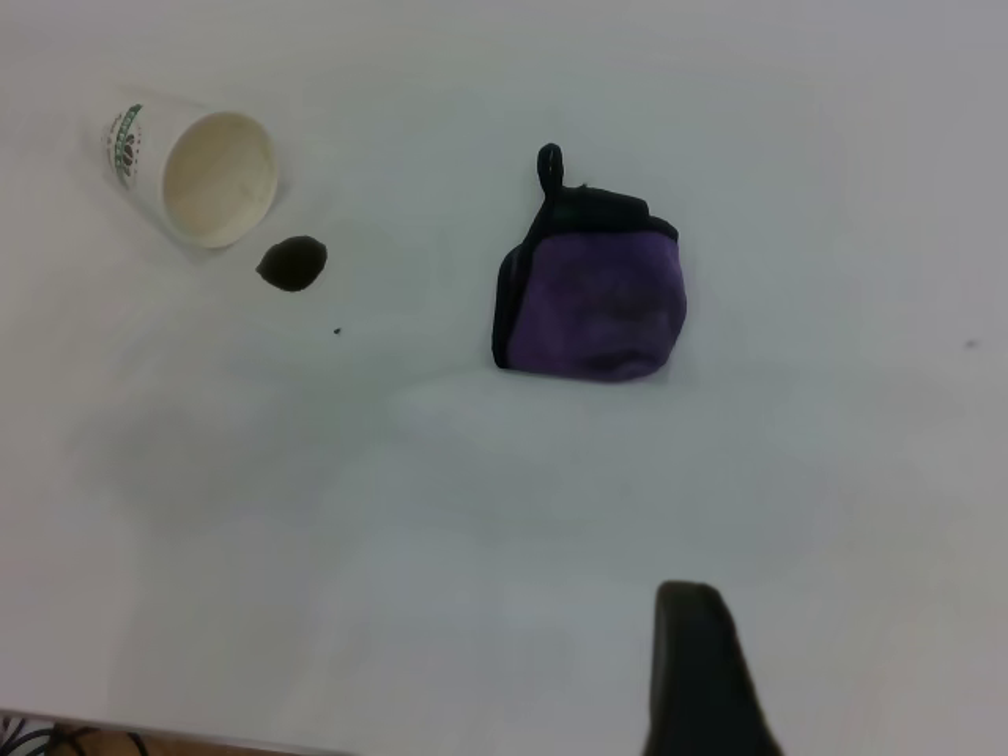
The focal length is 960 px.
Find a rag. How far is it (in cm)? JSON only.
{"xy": [597, 301], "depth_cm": 56.0}
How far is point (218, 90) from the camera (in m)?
0.707
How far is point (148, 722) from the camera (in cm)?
47.8
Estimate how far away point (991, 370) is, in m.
0.537
